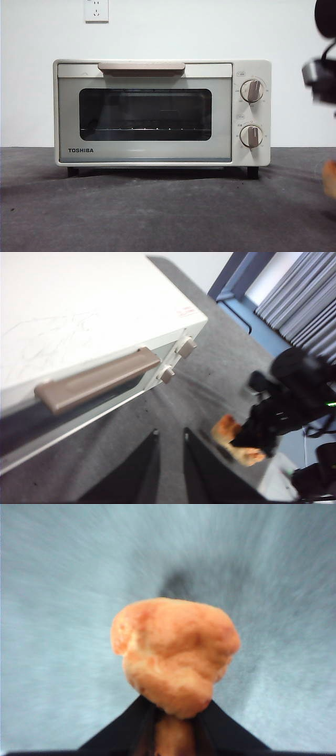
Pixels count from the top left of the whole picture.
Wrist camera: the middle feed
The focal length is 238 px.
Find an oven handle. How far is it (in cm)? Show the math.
Pixel: (97, 380)
Edge pixels: (93, 367), (102, 393)
Span in pixels = sqrt((102 - 93)^2 + (393 - 367)^2) = 28 px
Real span ≈ 2.7 cm
Distance = focal length * real span / span in pixels = 238 * 2.7 / 28 = 22.9 cm
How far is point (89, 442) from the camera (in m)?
0.383
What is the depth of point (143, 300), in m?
0.323
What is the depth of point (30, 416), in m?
0.233
